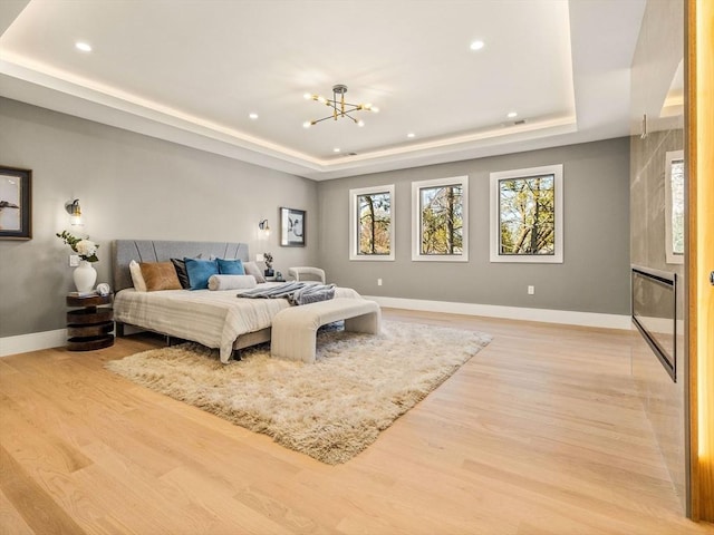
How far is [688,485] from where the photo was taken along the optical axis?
1.40 metres

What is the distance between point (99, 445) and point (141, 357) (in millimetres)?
1695

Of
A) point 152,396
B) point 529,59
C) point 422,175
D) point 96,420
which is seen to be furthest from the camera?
point 422,175

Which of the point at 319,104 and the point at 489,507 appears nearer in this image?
the point at 489,507

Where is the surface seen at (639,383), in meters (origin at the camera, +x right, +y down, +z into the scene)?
(2.02, 0.83, 2.55)

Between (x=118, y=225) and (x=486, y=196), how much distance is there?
17.3ft

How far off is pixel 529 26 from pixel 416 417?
3017 mm

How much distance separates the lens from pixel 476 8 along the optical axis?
8.43 ft

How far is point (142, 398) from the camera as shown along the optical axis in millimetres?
2533

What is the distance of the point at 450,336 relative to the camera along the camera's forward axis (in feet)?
14.0

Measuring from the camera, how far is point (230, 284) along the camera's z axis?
4398mm

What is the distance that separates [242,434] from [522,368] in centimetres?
244

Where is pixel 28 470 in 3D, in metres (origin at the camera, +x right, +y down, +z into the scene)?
(-1.55, 0.96, 1.69)

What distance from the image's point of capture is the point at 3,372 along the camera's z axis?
3.08 m

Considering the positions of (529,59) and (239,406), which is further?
(529,59)

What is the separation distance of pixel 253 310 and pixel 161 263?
1.94 m

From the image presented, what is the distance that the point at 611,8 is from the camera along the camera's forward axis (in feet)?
7.77

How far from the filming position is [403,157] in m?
5.92

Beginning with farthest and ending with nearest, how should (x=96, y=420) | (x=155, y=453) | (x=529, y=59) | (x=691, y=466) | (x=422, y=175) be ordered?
(x=422, y=175)
(x=529, y=59)
(x=96, y=420)
(x=155, y=453)
(x=691, y=466)

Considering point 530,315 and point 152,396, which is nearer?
point 152,396

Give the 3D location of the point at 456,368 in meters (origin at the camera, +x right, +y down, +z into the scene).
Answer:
(0.89, 0.90, 3.19)

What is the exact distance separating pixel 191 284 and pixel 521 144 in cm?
487

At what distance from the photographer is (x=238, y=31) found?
2.85m
